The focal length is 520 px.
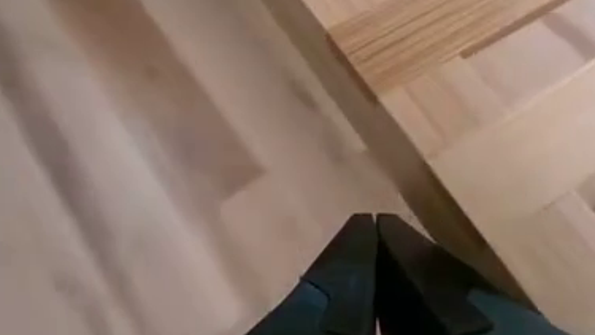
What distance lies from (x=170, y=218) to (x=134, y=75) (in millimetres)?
85

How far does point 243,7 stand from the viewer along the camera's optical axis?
29.6cm

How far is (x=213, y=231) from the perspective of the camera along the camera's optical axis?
246 mm

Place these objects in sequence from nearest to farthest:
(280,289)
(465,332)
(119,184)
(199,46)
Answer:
(465,332) → (280,289) → (119,184) → (199,46)

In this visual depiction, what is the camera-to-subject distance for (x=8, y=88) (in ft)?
0.923

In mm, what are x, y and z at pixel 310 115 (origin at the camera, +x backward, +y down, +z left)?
(-267, -27, -7)

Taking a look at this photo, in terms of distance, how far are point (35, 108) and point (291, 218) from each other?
5.80 inches

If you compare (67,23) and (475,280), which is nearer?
(475,280)

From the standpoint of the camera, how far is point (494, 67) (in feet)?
0.890

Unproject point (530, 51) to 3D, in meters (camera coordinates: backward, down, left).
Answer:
(-0.274, -0.064, -0.130)

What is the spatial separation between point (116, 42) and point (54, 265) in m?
0.124

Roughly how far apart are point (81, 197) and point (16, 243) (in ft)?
0.113

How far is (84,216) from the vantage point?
0.252 m

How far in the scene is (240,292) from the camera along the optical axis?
235 millimetres

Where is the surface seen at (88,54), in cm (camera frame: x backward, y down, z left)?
(-28.7, -6.2, 11.4)

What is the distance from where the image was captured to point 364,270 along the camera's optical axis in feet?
0.254

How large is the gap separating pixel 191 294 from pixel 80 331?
4.9cm

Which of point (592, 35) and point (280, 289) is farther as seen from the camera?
point (592, 35)

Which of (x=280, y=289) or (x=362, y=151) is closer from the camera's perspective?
(x=280, y=289)

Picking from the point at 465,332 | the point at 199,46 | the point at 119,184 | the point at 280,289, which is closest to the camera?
the point at 465,332

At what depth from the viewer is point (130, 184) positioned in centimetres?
25.7

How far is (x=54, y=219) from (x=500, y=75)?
0.237 metres

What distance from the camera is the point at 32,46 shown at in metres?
0.291
